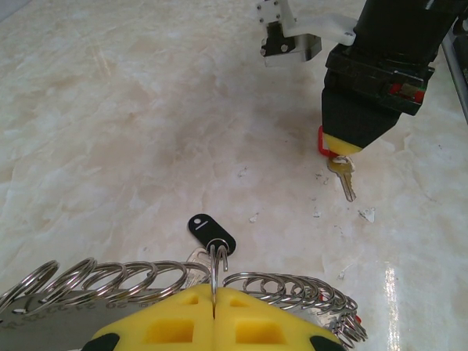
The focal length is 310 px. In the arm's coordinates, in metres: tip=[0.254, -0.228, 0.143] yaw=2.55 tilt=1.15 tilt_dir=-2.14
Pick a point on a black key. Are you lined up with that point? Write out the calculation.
Black key: at (210, 233)
Where the gripper would land if lowered straight down: below the picture
Offset right in the picture ≈ -0.011 m
Offset up in the picture ≈ 0.102 m
Picture right, in the arm's axes = (cos(yaw), sin(yaw)) = (cos(2.55), sin(2.55)) = (-0.830, 0.558)
Picture up, in the arm's axes = (-sin(yaw), cos(yaw)) = (-0.558, -0.830)
Move = offset right * picture right + offset up * picture up = -0.011 * (-0.830, 0.558) + 0.102 * (-0.558, -0.830) = (-0.048, -0.091) m
Target = tip + move = (0.254, -0.228) + (-0.048, -0.091) = (0.206, -0.319) m
Distance to move = sqrt((-0.048)^2 + (-0.091)^2) = 0.103 m
Lined up (within 0.02 m)? 0.103 >= 0.02, so no
